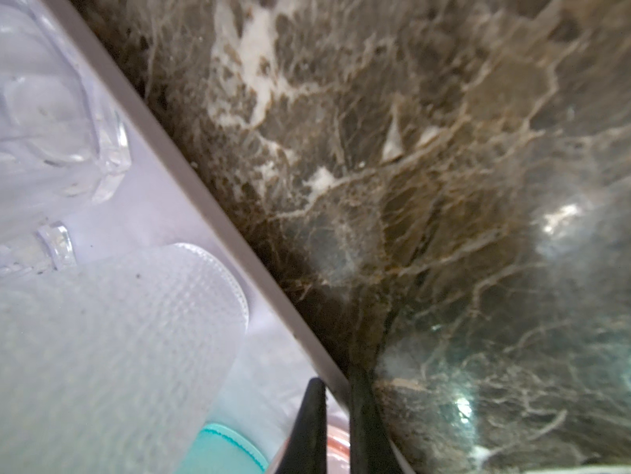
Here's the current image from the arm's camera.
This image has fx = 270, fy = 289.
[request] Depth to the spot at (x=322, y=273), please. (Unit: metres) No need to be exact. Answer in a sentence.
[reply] The spot at (x=322, y=273) has a depth from the camera of 0.09 metres.
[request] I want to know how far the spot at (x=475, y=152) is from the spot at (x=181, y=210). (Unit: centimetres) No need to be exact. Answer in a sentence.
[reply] The spot at (x=181, y=210) lies at a distance from the spot at (x=475, y=152) of about 10 centimetres.
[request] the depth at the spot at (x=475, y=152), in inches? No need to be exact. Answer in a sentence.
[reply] Relative to the camera, the spot at (x=475, y=152) sits at a depth of 2 inches.
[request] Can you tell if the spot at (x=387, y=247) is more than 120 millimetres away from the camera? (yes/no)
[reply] No
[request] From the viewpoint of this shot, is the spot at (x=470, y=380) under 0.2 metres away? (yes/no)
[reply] Yes
